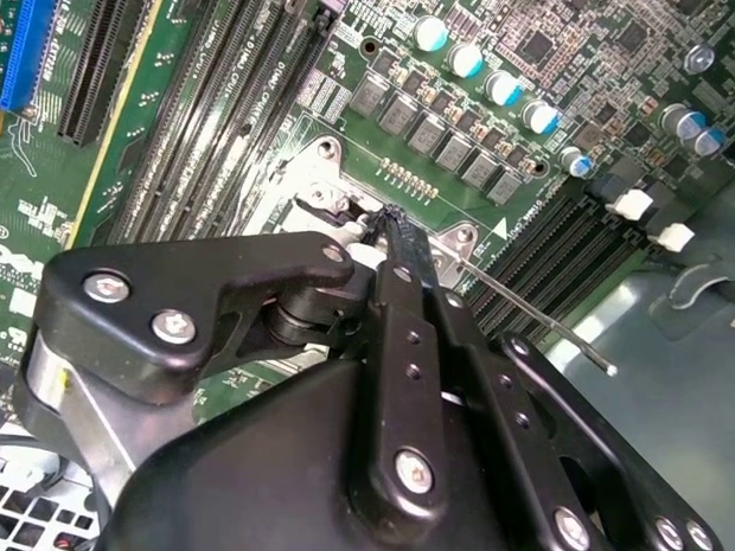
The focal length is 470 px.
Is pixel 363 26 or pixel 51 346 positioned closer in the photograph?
pixel 51 346

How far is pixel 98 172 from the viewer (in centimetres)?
11.9

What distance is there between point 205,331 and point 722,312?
6.06 inches

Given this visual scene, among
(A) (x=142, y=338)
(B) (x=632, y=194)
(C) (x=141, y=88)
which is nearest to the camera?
(A) (x=142, y=338)

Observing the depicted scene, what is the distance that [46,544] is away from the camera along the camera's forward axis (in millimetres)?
244

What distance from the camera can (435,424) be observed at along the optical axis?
75mm

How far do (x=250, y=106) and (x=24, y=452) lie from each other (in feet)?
0.77

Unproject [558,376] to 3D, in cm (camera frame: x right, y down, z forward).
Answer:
(4.9, 2.6, 12.1)

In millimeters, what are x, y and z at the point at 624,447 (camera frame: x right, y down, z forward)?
(57, 38, 104)

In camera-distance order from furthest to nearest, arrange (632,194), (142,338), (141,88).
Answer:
1. (632,194)
2. (141,88)
3. (142,338)

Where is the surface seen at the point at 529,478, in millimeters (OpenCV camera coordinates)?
(25, 31, 73)

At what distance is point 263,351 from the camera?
109mm

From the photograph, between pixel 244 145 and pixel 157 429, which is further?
pixel 244 145

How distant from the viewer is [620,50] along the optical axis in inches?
5.36

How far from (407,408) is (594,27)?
123 millimetres

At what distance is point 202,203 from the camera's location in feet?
0.52

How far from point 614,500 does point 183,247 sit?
0.320ft

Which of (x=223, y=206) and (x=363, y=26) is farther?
(x=223, y=206)

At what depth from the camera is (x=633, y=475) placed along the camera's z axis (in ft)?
0.31

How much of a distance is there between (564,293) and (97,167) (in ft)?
0.52

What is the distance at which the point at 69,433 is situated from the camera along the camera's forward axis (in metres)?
0.08

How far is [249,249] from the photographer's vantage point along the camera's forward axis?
100 millimetres

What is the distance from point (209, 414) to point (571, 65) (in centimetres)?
19.8
